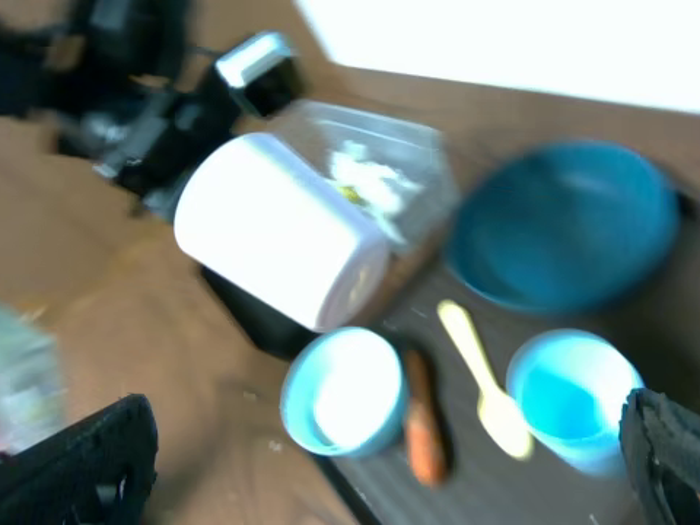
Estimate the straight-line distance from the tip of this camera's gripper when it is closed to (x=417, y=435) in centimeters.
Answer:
32.0

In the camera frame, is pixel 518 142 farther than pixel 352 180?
No

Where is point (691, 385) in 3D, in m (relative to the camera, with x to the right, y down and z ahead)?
(0.251, 0.090, 0.329)

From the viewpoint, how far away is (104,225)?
3.013 feet

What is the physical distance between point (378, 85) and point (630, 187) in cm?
56.7

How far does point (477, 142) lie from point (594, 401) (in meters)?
0.398

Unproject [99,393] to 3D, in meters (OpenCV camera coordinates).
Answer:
(-0.374, 0.196, 0.731)

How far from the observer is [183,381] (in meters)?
0.644

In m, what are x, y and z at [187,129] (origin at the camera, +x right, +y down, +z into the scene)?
(-0.089, -0.074, 0.266)

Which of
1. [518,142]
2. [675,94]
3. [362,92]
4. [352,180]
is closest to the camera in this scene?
[675,94]

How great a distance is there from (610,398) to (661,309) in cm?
11.2

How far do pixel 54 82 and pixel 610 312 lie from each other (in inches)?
17.25

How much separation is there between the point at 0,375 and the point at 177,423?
21.32 inches

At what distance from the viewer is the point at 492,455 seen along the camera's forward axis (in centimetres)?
37.4

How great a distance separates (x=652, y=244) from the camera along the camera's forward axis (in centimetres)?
37.1

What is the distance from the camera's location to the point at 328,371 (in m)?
0.485

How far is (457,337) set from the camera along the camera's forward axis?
452 mm

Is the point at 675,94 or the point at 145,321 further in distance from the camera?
the point at 145,321

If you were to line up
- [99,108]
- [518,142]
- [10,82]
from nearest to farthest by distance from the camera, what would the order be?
[10,82], [99,108], [518,142]

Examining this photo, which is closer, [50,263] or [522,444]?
[522,444]

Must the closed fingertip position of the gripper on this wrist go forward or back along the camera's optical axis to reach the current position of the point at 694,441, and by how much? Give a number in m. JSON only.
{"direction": "back", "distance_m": 0.027}

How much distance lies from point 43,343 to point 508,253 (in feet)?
2.947

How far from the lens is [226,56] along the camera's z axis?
0.930 feet

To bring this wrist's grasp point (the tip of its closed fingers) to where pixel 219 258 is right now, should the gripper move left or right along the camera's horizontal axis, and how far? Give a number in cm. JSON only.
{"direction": "left", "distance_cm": 6.5}

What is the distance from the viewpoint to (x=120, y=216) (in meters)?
0.923

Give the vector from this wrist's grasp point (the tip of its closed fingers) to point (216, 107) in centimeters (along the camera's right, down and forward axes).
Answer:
(-8.3, -12.5, 18.5)

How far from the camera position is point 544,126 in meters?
0.580
